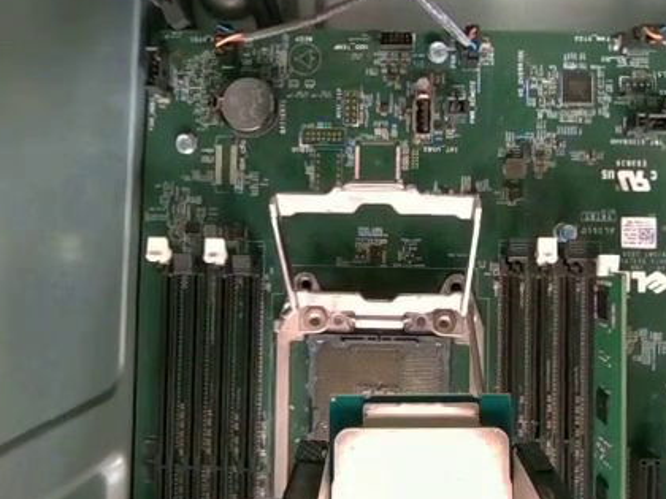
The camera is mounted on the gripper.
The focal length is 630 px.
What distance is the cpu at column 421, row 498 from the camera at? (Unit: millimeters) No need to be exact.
147 millimetres.
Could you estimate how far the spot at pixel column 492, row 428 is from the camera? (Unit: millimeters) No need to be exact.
Looks like 148 millimetres.
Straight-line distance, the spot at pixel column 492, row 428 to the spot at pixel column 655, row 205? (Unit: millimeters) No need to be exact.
Estimated: 124 millimetres.
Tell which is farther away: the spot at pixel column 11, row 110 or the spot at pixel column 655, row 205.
The spot at pixel column 655, row 205 is further away.
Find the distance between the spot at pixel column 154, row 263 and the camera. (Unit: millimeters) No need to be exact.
The depth is 226 millimetres.
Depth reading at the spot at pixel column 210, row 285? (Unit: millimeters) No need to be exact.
Roughly 235 millimetres.
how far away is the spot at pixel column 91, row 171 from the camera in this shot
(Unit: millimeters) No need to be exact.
211 millimetres.
